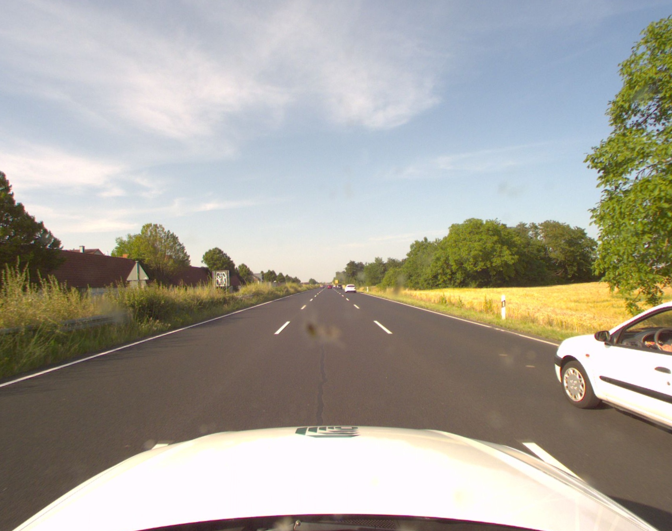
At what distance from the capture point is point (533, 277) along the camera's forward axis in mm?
63883

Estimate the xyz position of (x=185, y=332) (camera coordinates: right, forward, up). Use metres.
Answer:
(-4.91, 12.21, -2.17)

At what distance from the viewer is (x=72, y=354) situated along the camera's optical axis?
27.0 feet

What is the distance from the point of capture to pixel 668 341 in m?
3.52

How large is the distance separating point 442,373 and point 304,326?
299 inches

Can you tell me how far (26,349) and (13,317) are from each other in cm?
118

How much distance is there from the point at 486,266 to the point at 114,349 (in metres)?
52.6

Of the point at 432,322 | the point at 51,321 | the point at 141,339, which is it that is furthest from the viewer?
the point at 432,322

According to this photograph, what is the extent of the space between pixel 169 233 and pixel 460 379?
197 ft

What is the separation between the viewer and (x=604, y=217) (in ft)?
28.9

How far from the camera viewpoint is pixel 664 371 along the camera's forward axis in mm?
3505

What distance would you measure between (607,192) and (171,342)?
36.9ft

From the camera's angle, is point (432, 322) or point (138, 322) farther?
point (432, 322)

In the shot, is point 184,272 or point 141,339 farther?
point 184,272

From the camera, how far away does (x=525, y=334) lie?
36.1ft

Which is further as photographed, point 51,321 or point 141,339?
point 141,339

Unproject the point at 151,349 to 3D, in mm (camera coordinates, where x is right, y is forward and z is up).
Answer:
(-4457, 8977, -2008)

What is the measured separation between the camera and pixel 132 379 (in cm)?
602

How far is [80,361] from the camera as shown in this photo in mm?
7440

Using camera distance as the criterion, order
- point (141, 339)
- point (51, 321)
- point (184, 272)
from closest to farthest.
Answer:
point (51, 321) → point (141, 339) → point (184, 272)

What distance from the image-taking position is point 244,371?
22.1 ft

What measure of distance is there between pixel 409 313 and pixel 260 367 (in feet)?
44.2

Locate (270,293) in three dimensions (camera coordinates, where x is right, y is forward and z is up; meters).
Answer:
(-7.22, 41.54, -3.13)
